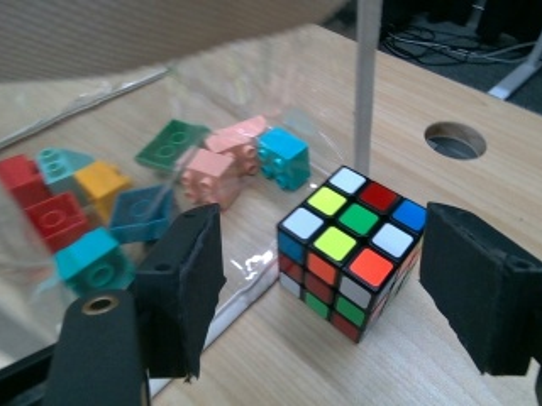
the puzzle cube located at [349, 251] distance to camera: 16.2 cm.
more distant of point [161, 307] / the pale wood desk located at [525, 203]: The pale wood desk located at [525, 203].
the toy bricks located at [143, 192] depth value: 22.0 cm.
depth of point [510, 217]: 24.2 cm.
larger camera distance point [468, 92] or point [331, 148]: Point [468, 92].
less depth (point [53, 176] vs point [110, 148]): Point [53, 176].
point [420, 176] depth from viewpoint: 27.0 cm.
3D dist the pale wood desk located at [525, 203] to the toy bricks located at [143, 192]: 25.6 cm.
